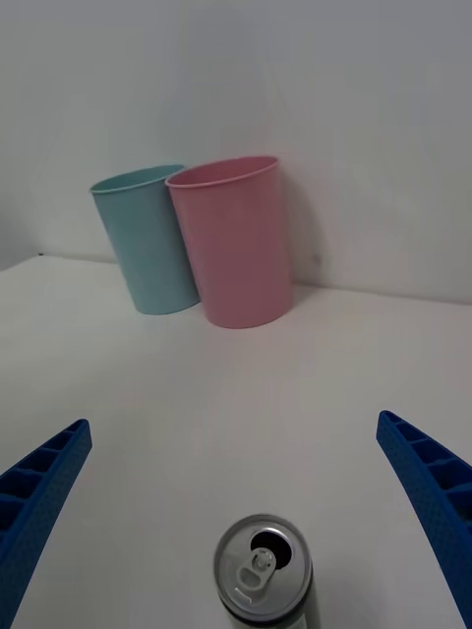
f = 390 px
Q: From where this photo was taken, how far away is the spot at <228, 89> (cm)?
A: roughly 56.3 cm
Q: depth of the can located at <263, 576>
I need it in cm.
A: roughly 19.5 cm
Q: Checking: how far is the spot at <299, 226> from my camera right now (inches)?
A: roughly 24.5 in
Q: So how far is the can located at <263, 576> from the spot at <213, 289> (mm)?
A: roughly 415 mm
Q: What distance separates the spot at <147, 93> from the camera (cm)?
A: roughly 64.2 cm
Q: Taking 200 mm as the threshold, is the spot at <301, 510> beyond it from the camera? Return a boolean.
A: true
